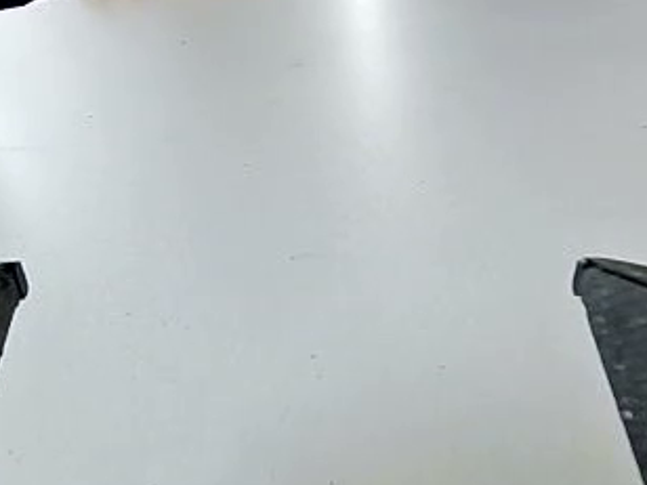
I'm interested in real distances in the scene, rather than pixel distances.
The segment joining the point at (332, 389) and the point at (299, 406) has a length of 0.3 inches.
The estimated depth of the point at (345, 217) from the camera is 7.3 inches.
The point at (164, 460) and the point at (345, 217) are 3.5 inches apart.
From the viewpoint of this photo, the point at (631, 456) is 4.0 inches away.
From the viewpoint of this photo, the point at (164, 460) is 4.7 inches away.
